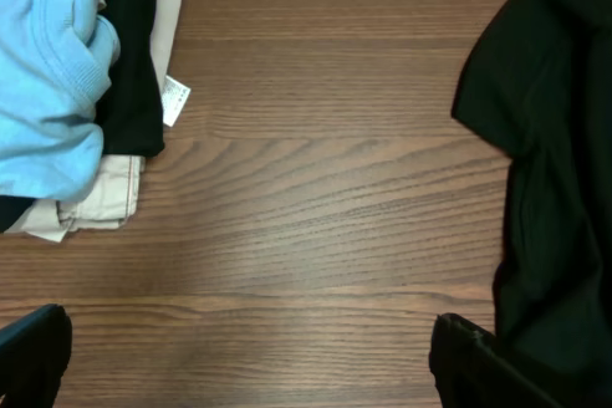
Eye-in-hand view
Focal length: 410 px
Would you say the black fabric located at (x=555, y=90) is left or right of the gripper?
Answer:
right
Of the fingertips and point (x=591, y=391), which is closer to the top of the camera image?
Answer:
the fingertips
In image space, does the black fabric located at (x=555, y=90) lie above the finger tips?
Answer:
yes
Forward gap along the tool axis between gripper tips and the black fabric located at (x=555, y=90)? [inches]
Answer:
10.9
